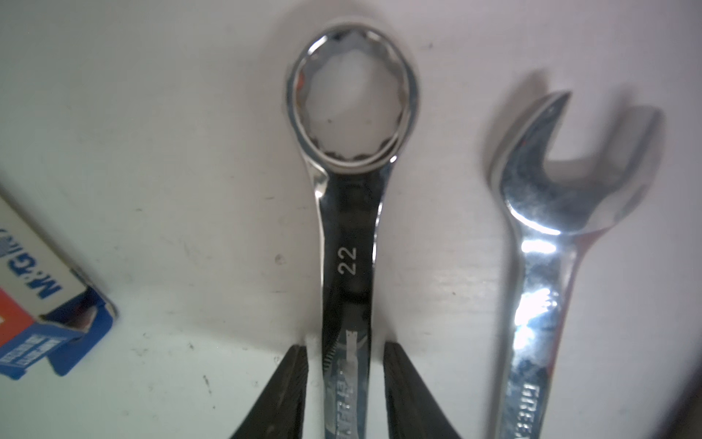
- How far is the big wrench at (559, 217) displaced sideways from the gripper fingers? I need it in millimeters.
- Close to 59 mm right.
